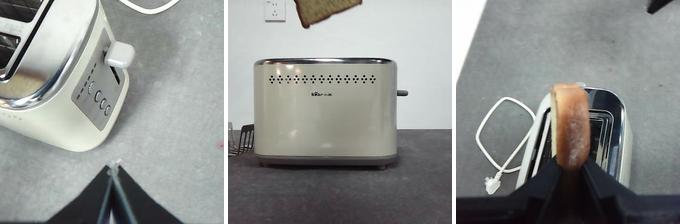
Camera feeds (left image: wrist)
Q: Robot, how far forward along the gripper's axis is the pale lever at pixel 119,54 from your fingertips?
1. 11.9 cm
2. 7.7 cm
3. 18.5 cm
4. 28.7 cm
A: 3
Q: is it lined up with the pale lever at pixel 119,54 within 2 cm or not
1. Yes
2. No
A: 2
